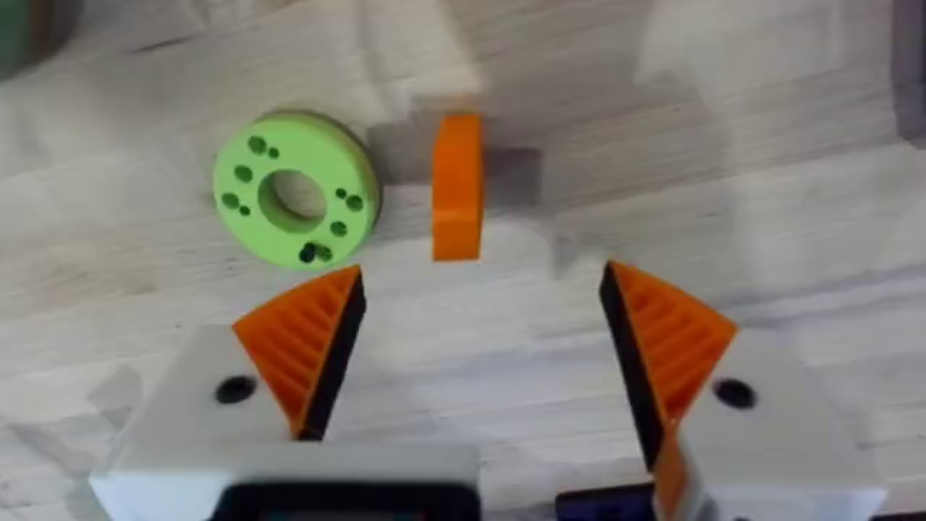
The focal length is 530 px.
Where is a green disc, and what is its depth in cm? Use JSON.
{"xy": [294, 142], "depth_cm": 27.6}
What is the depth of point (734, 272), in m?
0.318
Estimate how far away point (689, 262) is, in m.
0.317
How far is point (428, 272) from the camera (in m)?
0.331
